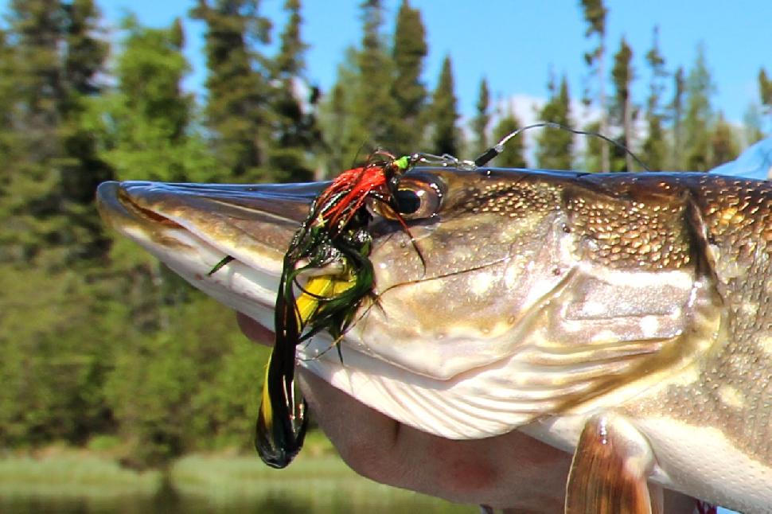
What's the depth of the fishing fly lure located at (333, 288) in this frame, in inches? Round it.
around 18 inches
From where this photo was taken, how far away is the surface at (617, 295), in inches? Round it.
around 17 inches
Let me know the depth of the surface at (404, 285). Answer in inches. Round it.
around 18 inches
Measure the fishing fly lure located at (333, 288) to the surface at (615, 320), straight line. Answer in inches. Round it.
around 4 inches
If I'm looking through this camera, how far away is the surface at (651, 258), in inches? Round it.
around 18 inches
The surface at (615, 320) is how far from the camera, in inches? Round it.
around 17 inches
